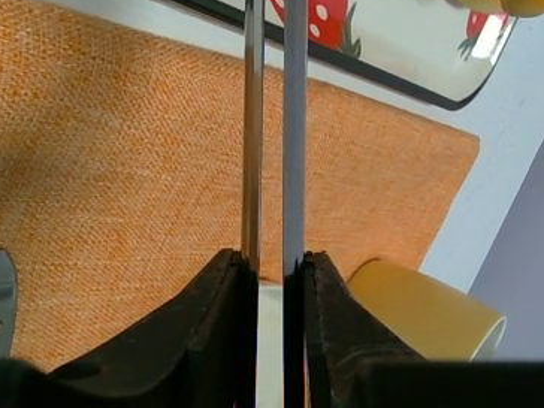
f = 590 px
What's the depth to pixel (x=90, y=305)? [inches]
Looks like 9.1in.
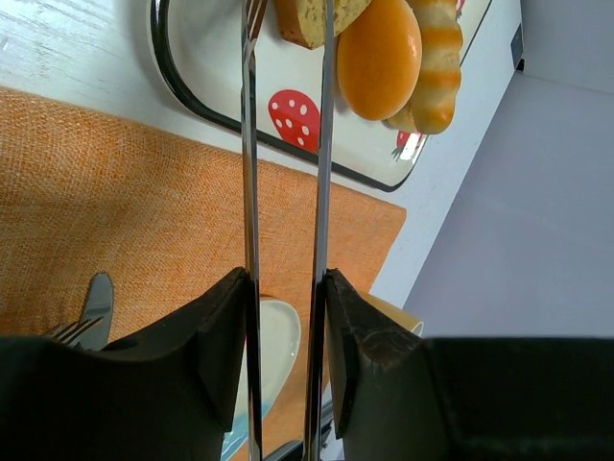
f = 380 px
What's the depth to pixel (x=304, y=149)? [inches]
Looks like 11.0in.
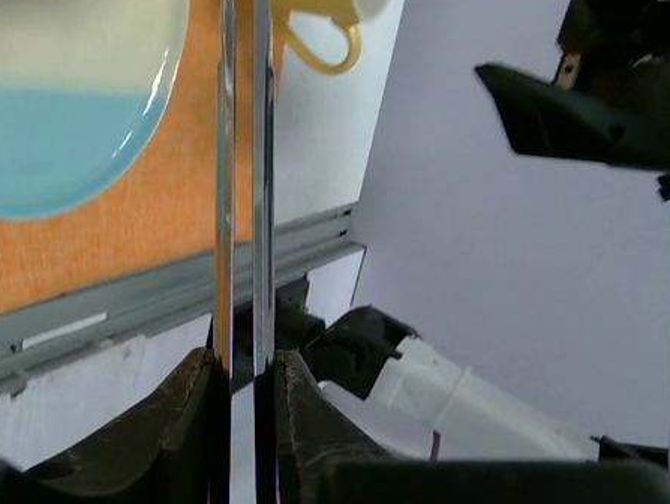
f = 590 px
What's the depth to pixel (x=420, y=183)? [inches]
Looks like 32.6in.
